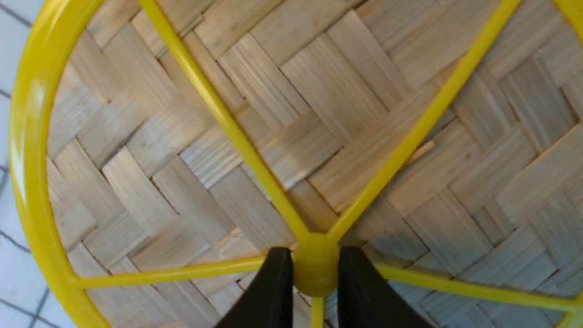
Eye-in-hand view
How far is the surface at column 552, row 237 away from the surface at column 143, row 132?
approximately 5.1 in
Looking at this photo, what's the depth of the surface at column 45, row 141?
approximately 5.1 in
depth of the surface at column 520, row 94
approximately 4.6 in
